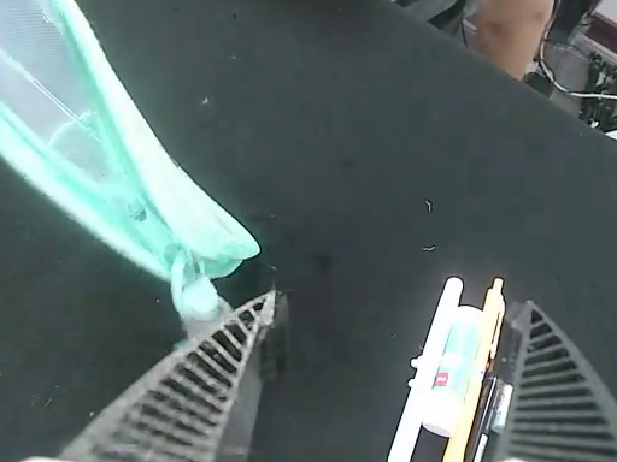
Report the depth value at the stationery seen at 453,380.
Answer:
~0.339 m.
What's the distance to the point at 442,384 from the camera position?
Answer:
~0.337 m.
Depth estimate for the point at 316,176, please.
Answer:
~0.384 m.
Say the depth of the point at 70,223.
Answer:
~0.341 m.
Tell me the distance between the stationery seen at 453,380 and the point at 442,384.
Answer:
~0.007 m.
Is the gap between the camera and the point at 269,218 smaller than 0.7 m?
Answer:
Yep.
Find the real distance, not the image one, between the point at 269,218 and the point at 137,332.
Answer:
~0.108 m.
